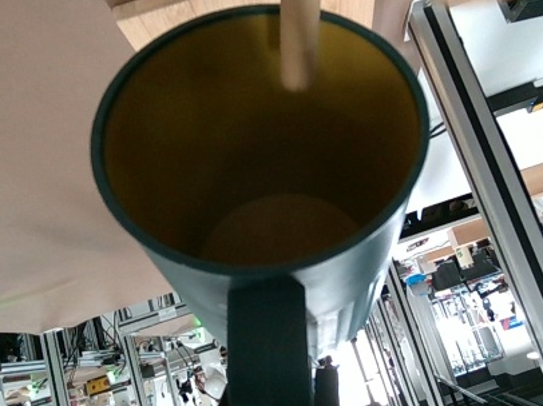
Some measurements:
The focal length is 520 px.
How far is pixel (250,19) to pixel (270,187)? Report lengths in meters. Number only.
0.07
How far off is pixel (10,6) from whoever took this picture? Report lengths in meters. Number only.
0.43
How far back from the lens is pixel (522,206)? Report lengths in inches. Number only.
20
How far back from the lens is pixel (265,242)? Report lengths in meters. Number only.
0.20
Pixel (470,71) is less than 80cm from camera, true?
yes
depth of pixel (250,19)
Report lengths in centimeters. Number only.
15
